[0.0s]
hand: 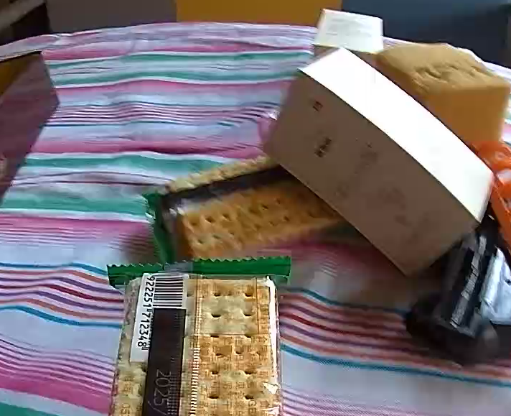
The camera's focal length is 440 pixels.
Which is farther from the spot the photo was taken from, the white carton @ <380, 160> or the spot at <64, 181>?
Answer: Looks like the spot at <64, 181>.
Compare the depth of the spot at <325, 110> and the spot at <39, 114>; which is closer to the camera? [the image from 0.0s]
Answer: The spot at <325, 110> sits closer.
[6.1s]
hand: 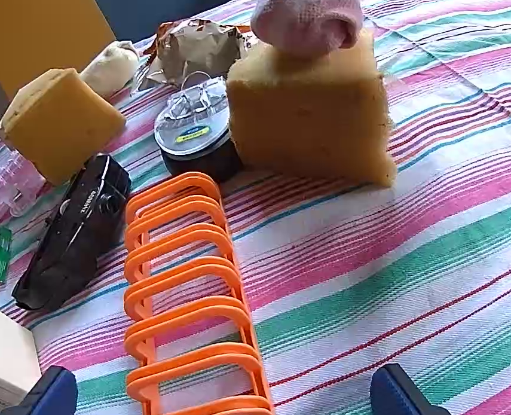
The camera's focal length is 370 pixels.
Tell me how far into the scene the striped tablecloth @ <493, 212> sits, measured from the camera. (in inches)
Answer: That's 5.2 in.
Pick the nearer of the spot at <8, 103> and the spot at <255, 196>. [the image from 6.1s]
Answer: The closer one is the spot at <255, 196>.
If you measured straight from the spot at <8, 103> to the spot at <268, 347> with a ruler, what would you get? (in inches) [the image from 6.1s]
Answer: It comes to 44.0 in.
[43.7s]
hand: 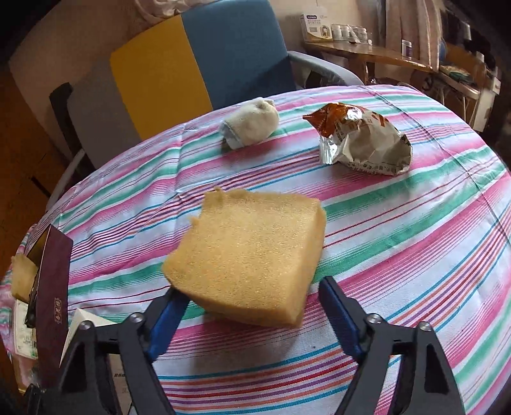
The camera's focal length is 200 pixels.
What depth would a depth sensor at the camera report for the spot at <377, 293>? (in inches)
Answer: Roughly 4.2 in.
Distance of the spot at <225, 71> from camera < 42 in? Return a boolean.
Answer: True
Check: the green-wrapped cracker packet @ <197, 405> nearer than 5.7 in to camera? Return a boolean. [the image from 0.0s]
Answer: True
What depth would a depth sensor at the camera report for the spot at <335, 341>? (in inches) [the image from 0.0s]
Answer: Looks like 6.8 in.
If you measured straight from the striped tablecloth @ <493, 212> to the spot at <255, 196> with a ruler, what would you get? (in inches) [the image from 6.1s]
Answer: Approximately 4.4 in.
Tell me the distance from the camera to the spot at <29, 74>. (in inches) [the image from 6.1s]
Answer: 33.6 in or so.
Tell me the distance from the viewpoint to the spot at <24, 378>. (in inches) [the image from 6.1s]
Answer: 5.1 in, roughly.
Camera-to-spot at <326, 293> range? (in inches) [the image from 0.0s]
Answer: Approximately 7.6 in.
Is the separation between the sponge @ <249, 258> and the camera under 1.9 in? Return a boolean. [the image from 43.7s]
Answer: False
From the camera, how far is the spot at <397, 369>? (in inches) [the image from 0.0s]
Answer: Depth: 6.4 in.
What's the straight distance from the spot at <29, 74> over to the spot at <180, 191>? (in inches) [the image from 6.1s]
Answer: About 38.5 in.
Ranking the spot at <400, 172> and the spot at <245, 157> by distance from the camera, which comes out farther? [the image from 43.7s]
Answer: The spot at <245, 157> is more distant.
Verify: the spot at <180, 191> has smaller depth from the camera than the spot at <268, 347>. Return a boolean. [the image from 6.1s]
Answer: False
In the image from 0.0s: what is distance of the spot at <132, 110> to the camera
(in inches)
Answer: 13.1 in, roughly.
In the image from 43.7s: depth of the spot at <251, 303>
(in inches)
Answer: Approximately 2.9 in.
